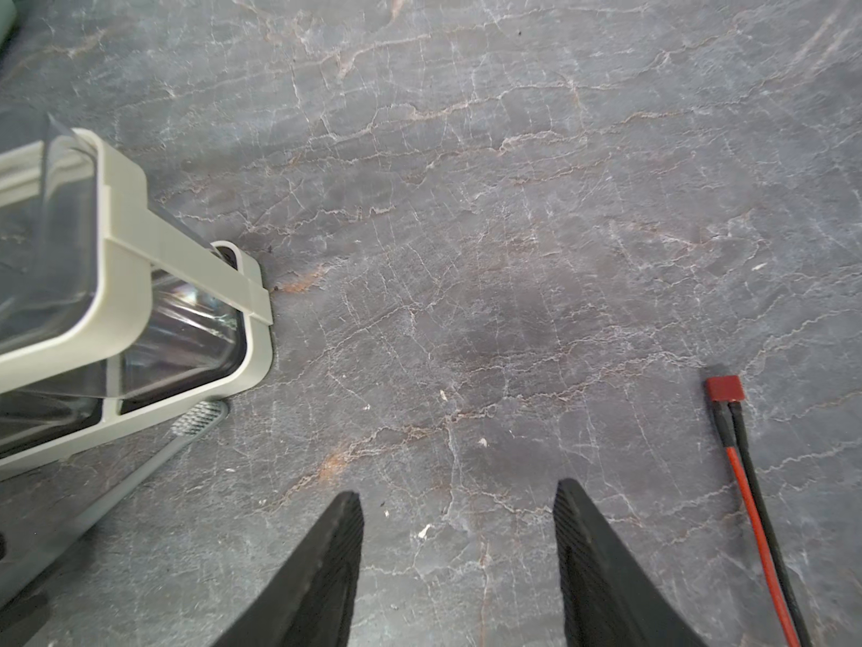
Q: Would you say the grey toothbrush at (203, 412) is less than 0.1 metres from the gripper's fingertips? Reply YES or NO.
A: NO.
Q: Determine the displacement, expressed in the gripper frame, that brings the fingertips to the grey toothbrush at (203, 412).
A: Left by 0.133 metres, then down by 0.042 metres, then forward by 0.086 metres.
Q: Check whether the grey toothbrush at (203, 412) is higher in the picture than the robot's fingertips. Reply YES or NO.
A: YES.
